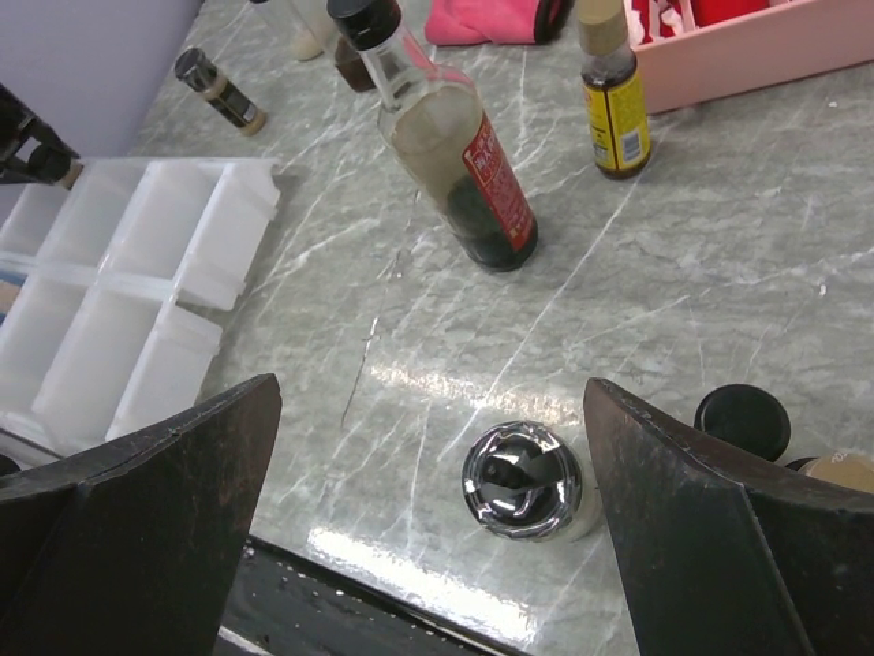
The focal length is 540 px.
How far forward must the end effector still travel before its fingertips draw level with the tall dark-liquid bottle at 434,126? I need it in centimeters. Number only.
20

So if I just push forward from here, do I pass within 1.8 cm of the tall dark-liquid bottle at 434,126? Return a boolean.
false

